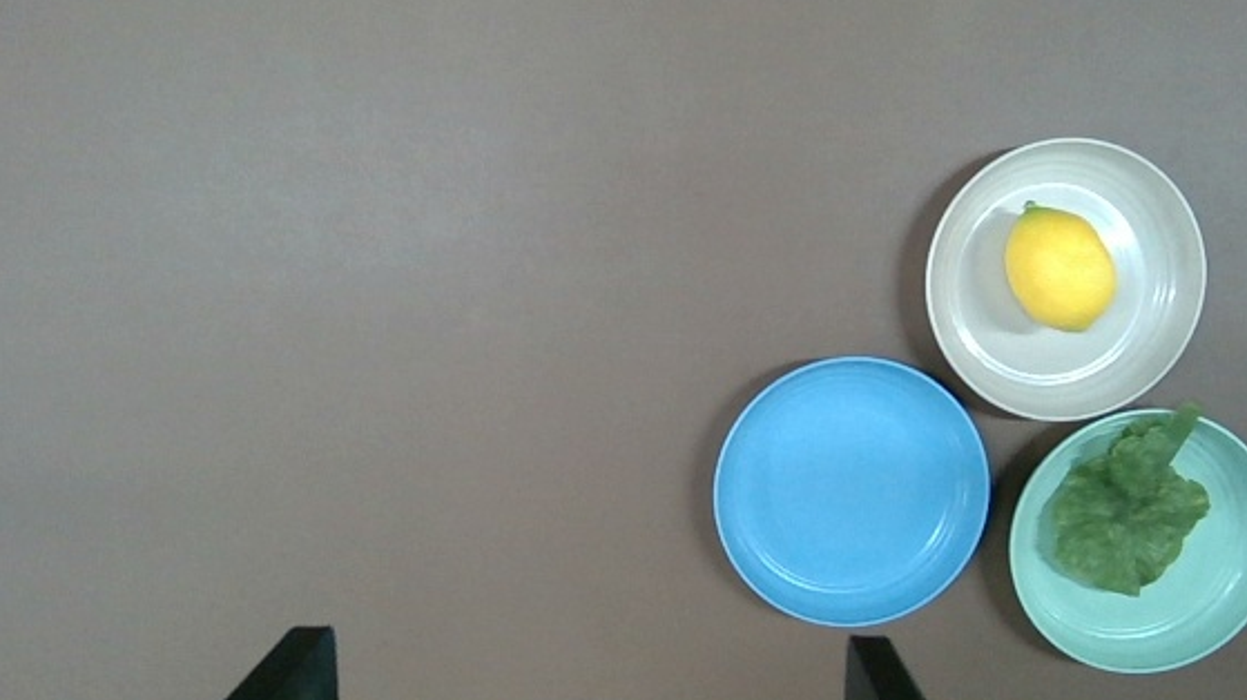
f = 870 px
The real width of the lemon is roughly 2.8 inches.
Seen from the camera, the mint plate lies at a depth of 25.2 inches.
Seen from the camera, the lettuce lies at a depth of 24.6 inches.
